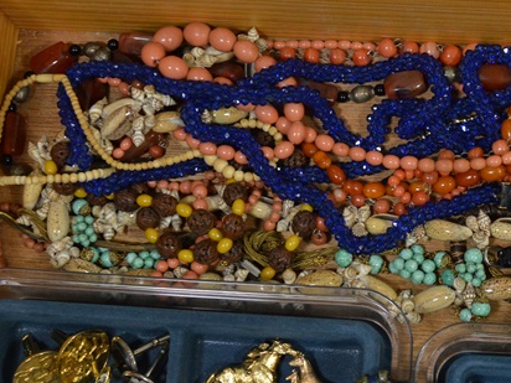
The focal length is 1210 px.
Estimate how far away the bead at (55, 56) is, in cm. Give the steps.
Endpoints: (30, 69), (71, 52)
True size ≈ 2.3 cm
Size in pixels = √((71 − 30)² + (69 − 52)²) = 44 px
Depth = focal length × true size ÷ size in pixels = 1210 × 2.3 ÷ 44 = 63.2 cm
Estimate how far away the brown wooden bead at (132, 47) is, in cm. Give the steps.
Endpoints: (118, 38), (151, 38)
True size ≈ 1.8 cm
Size in pixels = 151 − 118 = 33 px
Depth = focal length × true size ÷ size in pixels = 1210 × 1.8 ÷ 33 = 66.0 cm
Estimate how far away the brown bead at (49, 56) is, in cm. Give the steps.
Endpoints: (30, 70), (71, 52)
True size ≈ 2.2 cm
Size in pixels = √((71 − 30)² + (70 − 52)²) = 45 px
Depth = focal length × true size ÷ size in pixels = 1210 × 2.2 ÷ 45 = 59.2 cm
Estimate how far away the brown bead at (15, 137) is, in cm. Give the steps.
Endpoints: (17, 112), (11, 158)
True size ≈ 2.5 cm
Size in pixels = √((17 − 11)² + (158 − 112)²) = 46 px
Depth = focal length × true size ÷ size in pixels = 1210 × 2.5 ÷ 46 = 65.8 cm
